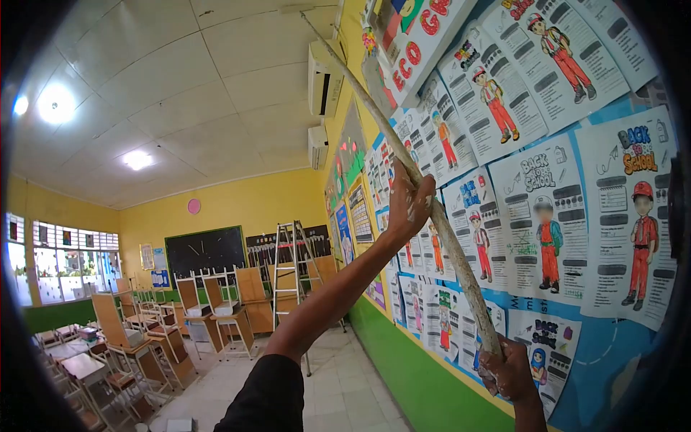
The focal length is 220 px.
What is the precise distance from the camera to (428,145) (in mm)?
653

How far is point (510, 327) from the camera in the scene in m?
0.359

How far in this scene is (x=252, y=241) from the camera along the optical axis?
4781 mm

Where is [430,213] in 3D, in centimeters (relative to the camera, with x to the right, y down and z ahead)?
(12.7, 0.6, 32.8)

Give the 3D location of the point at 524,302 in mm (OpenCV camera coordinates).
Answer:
(382, 203, 334)

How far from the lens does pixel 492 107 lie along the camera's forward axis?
14.05 inches

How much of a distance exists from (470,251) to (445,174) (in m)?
0.225

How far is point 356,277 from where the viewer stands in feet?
1.049

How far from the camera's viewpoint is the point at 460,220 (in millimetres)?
556

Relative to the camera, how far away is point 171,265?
186.45 inches

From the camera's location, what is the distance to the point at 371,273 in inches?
12.97

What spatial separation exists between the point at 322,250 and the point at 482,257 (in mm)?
4698

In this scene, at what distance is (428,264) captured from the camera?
78.2 centimetres

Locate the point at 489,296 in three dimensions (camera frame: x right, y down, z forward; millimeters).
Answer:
(366, 225, 454)
